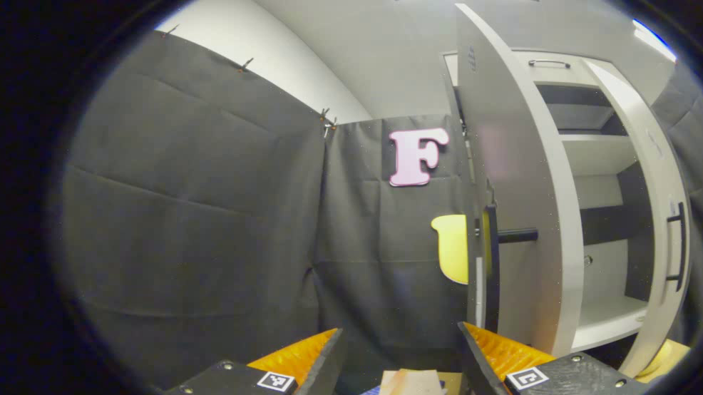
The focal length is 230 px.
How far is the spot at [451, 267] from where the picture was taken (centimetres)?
74.5 cm.
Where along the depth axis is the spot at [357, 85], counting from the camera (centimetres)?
243.7 cm.
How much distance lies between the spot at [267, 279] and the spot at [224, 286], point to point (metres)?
0.183 m.
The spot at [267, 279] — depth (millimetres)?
759 mm.
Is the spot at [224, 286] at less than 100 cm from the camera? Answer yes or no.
Yes.
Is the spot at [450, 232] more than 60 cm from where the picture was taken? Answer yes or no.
Yes.
